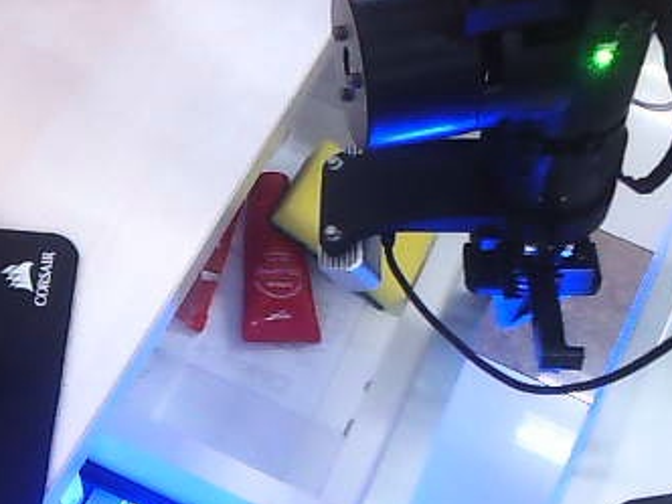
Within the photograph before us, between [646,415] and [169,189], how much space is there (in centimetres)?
25.9

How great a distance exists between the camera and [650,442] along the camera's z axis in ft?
1.428

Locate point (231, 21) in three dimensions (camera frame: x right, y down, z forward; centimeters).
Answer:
(-6.0, -13.1, 53.3)

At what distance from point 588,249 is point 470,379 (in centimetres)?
85.7

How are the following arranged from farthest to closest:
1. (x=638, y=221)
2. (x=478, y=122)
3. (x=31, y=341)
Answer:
(x=638, y=221) > (x=31, y=341) > (x=478, y=122)

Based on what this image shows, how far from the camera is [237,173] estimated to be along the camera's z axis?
47.6cm

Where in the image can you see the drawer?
(300,426)

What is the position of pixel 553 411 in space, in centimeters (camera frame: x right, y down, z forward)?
(29.4, 21.7, 124.5)

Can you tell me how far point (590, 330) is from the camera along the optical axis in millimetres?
1311

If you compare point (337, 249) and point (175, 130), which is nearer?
point (337, 249)

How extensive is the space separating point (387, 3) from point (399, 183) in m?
0.113

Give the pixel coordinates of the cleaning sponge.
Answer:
(403,258)

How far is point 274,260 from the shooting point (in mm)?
518

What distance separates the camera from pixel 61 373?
398 mm

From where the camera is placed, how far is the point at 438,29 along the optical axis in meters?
0.318

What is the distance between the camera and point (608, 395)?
44.9 cm

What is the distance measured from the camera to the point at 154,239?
446 millimetres

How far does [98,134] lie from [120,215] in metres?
0.052

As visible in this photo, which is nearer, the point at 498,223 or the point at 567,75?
the point at 567,75
